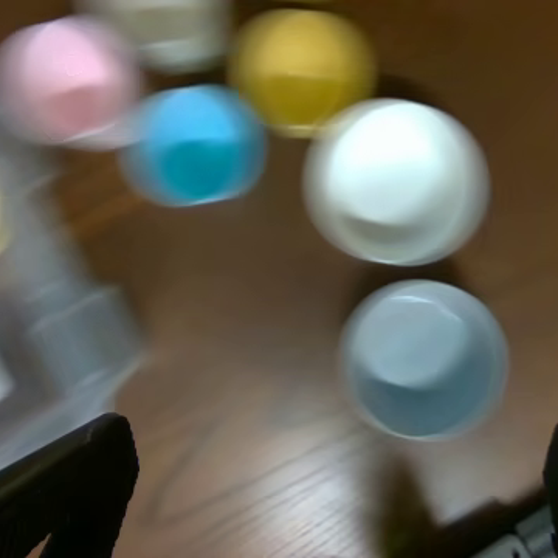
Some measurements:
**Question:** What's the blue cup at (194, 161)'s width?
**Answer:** 8.0 cm

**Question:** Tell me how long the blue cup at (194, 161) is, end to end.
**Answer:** 11.6 cm

